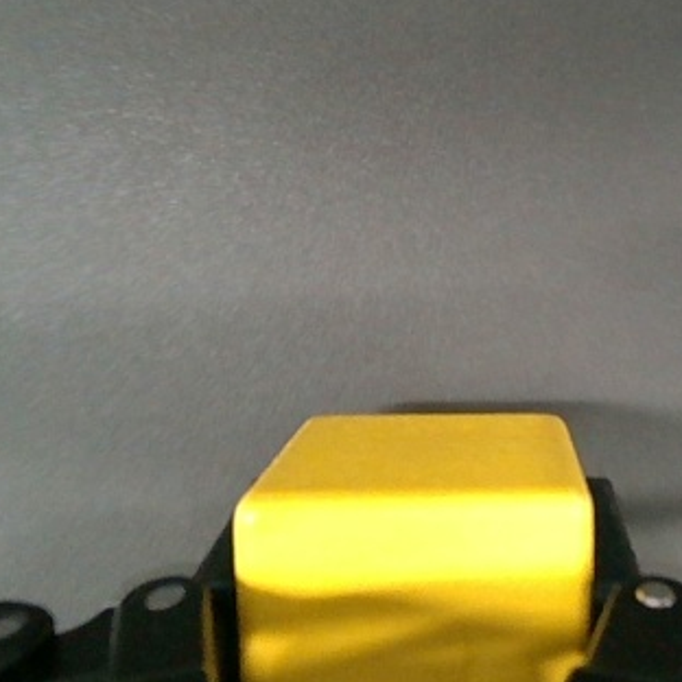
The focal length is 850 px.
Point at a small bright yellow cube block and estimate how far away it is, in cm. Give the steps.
Position in the image: (416, 582)
Endpoints: (237, 584), (593, 584)
Size in pixels = 593 − 237 = 356 px
Actual size ≈ 4.9 cm
Distance = focal length × actual size / size in pixels = 850 × 4.9 / 356 = 11.7 cm
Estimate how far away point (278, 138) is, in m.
0.18
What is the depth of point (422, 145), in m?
0.18
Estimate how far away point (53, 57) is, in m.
0.18
